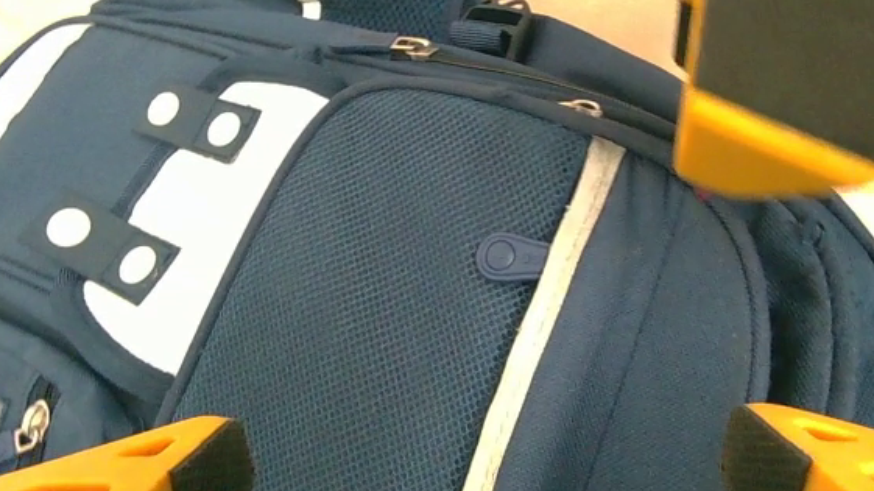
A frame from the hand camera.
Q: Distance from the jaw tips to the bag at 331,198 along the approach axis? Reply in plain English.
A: The remaining forward travel before the fingers are even with the bag at 331,198 is 11.3 cm.
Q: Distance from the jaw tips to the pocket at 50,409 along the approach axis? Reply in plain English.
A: The remaining forward travel before the fingers are even with the pocket at 50,409 is 8.9 cm.
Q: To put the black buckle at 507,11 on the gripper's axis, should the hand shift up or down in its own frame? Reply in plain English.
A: In the end effector's frame, the vertical direction toward the black buckle at 507,11 is up.
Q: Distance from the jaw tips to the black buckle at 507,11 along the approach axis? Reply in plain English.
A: The remaining forward travel before the fingers are even with the black buckle at 507,11 is 18.2 cm.
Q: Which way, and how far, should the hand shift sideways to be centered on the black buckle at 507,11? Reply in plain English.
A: To be in line with the black buckle at 507,11, the fingertips should slide 1.0 cm to the right.
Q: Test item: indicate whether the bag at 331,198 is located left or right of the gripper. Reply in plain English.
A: Horizontally, the bag at 331,198 is offset from the gripper to the left.
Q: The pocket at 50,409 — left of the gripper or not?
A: Yes
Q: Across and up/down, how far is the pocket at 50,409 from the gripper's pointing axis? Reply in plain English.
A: Aligning the claw with the pocket at 50,409 in gripper coordinates takes 15.1 cm to the left and 8.2 cm down.
